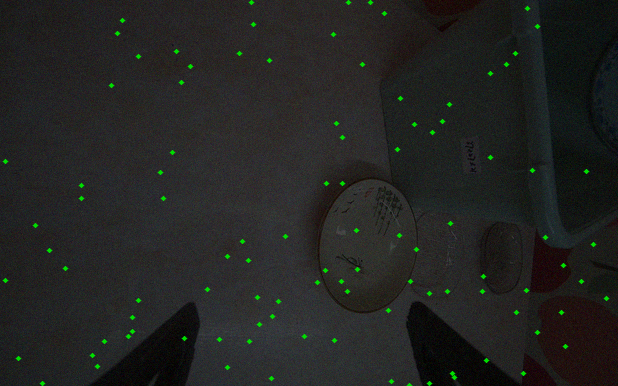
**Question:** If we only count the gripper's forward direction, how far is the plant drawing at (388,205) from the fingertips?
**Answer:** 237 millimeters

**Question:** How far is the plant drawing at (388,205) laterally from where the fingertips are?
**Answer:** Right 138 millimeters

